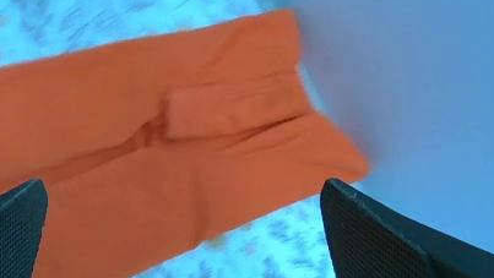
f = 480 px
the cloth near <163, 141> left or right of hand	Left
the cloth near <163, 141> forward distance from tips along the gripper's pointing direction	209 mm
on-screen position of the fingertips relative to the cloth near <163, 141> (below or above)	Below
